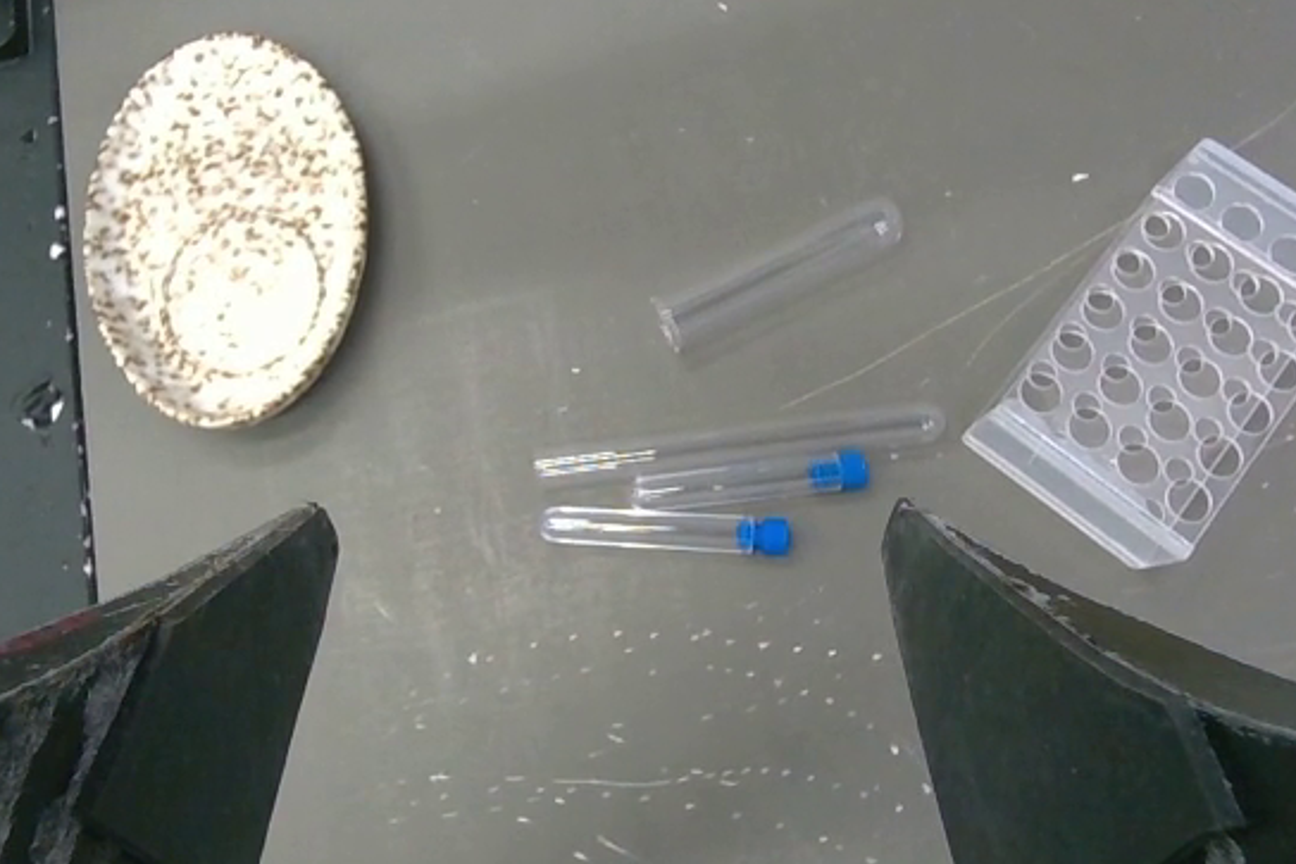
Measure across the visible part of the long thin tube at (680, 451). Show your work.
Actual size ≈ 15.2 cm
Opposite edges: (534, 468), (944, 422)
Apparent size = √((944 − 534)² + (468 − 422)²) = 413 px
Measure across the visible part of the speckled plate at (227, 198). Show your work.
Actual size ≈ 11.5 cm
Opposite edges: (84, 230), (365, 230)
Apparent size = 365 − 84 = 281 px
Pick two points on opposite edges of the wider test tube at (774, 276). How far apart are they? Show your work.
Actual size ≈ 10.3 cm
Opposite edges: (662, 329), (902, 218)
Apparent size = √((902 − 662)² + (329 − 218)²) = 264 px
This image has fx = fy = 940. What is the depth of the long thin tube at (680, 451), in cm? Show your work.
Distance = focal length × actual size ÷ apparent size = 940 × 15.2 ÷ 413 = 34.6 cm
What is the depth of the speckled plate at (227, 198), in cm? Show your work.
Distance = focal length × actual size ÷ apparent size = 940 × 11.5 ÷ 281 = 38.5 cm
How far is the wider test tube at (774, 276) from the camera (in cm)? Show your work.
Distance = focal length × actual size ÷ apparent size = 940 × 10.3 ÷ 264 = 36.7 cm
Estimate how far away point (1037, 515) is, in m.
0.332
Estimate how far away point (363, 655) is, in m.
0.332
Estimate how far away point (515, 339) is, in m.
0.359
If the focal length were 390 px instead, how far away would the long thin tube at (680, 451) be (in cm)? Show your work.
Distance = focal length × actual size ÷ apparent size = 390 × 15.2 ÷ 413 = 14.4 cm
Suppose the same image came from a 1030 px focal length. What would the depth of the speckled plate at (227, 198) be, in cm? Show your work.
Distance = focal length × actual size ÷ apparent size = 1030 × 11.5 ÷ 281 = 42.2 cm
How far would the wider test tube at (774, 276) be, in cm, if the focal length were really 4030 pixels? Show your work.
Distance = focal length × actual size ÷ apparent size = 4030 × 10.3 ÷ 264 = 157.2 cm
